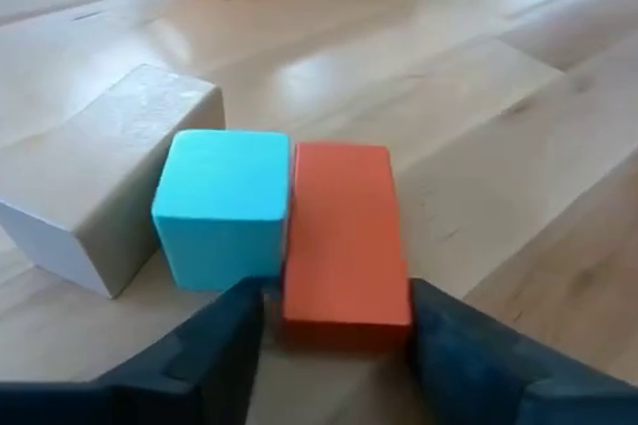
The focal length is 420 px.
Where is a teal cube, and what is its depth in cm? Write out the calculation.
Position in the image: (225, 207)
Edges: (152, 208), (287, 212)
Size in pixels = √((287 - 152)² + (212 - 208)²) = 135 px
Physical size ≈ 2.7 cm
Depth = focal length × physical size / size in pixels = 420 × 2.7 / 135 = 8.4 cm
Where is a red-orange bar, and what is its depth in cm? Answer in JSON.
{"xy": [395, 320], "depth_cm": 9.0}
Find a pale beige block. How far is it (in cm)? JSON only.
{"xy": [102, 172], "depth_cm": 9.0}
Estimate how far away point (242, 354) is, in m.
0.081
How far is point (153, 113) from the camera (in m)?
0.103
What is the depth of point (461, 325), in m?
0.078
